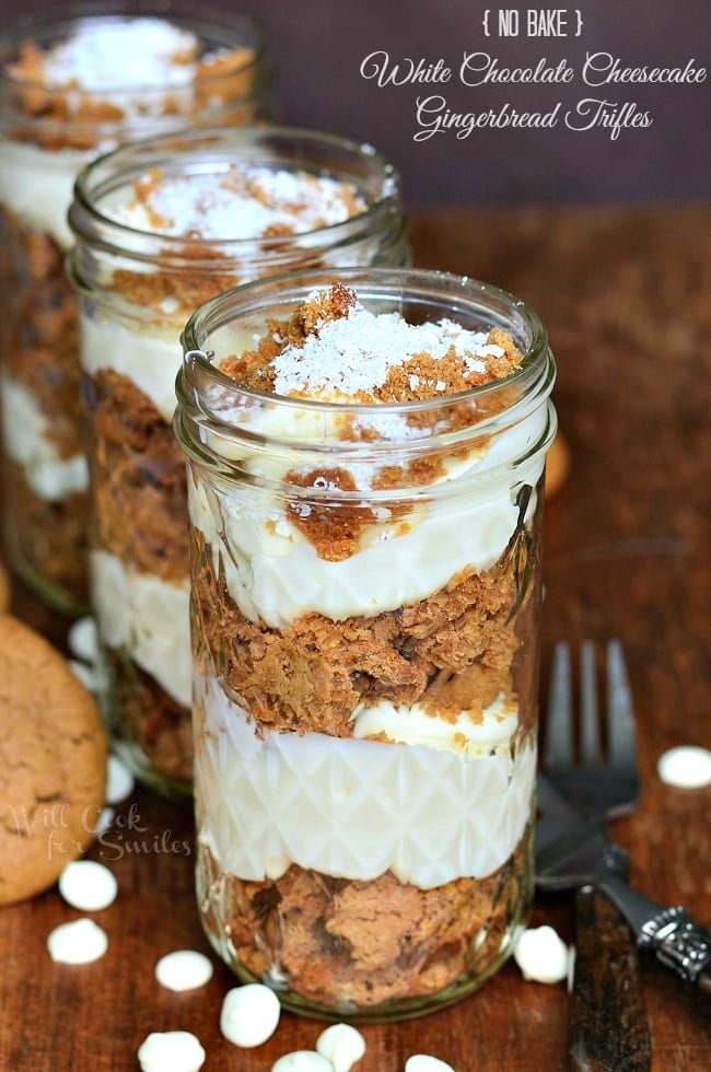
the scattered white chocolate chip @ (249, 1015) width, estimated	0.5 inches.
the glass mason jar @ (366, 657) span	5.4 inches.
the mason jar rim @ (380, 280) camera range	17.4 inches.
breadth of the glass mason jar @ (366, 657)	2.5 inches.
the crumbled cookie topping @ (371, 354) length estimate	2.1 inches.
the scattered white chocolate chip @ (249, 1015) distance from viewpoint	17.2 inches.
